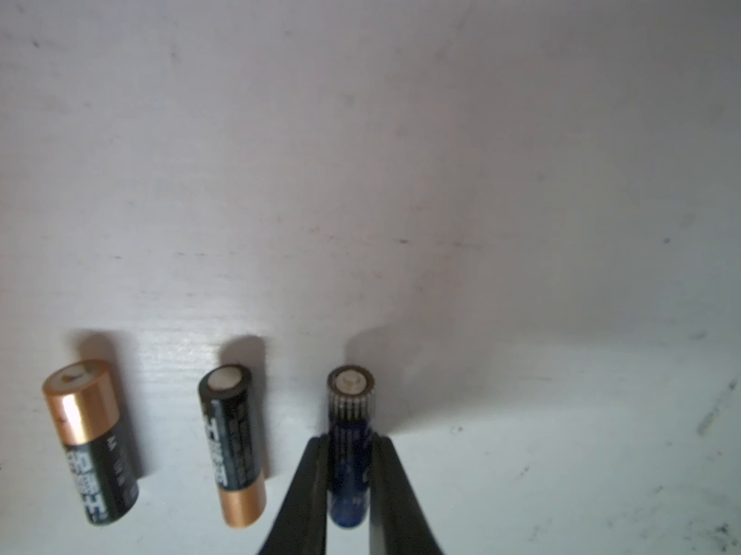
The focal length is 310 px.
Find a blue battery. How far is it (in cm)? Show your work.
Location: (349, 384)
Edge pixels: (351, 365), (351, 527)
Apparent size = 527 - 365 = 162 px
Actual size ~ 4.7 cm
Distance = focal length * actual size / apparent size = 310 * 4.7 / 162 = 9.0 cm
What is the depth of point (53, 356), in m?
0.09
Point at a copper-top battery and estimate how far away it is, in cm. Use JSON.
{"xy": [77, 390], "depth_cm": 7.9}
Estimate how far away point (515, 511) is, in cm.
11.4
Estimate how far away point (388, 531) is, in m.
0.06
